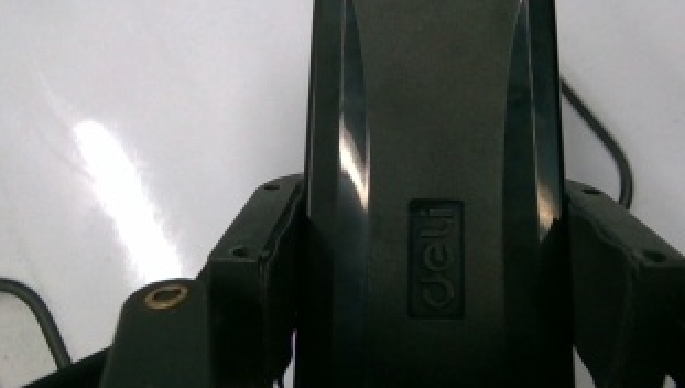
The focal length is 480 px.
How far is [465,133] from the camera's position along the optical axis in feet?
0.268

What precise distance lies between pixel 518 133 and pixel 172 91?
11.4cm

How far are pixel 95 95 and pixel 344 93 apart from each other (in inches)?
4.25

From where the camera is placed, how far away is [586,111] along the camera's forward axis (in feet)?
0.460

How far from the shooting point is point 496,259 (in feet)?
0.256

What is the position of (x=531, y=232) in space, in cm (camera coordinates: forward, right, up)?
(7.9, 3.2, -0.6)

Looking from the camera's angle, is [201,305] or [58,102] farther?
[58,102]

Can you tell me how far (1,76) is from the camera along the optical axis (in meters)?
0.163

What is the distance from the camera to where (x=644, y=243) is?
0.065 m

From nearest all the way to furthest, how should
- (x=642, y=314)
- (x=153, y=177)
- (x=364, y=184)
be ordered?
(x=642, y=314) → (x=364, y=184) → (x=153, y=177)

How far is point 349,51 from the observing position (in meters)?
0.086

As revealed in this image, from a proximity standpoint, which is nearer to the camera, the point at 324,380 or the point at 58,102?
the point at 324,380

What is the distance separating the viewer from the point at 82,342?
0.139m

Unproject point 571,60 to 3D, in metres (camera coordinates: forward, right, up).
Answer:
(0.146, 0.073, 0.043)

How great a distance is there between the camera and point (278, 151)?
0.146m

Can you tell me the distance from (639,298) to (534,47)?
4.7cm

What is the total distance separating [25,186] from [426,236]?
0.435 ft
